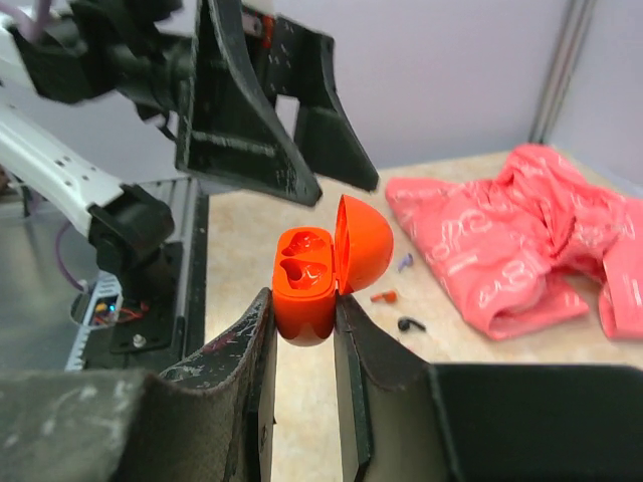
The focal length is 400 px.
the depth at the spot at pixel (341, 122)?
approximately 285 mm
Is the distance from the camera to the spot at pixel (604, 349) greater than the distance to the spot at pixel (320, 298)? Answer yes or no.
yes
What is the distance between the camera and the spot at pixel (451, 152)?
approximately 851 mm
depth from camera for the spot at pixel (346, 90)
approximately 728 mm
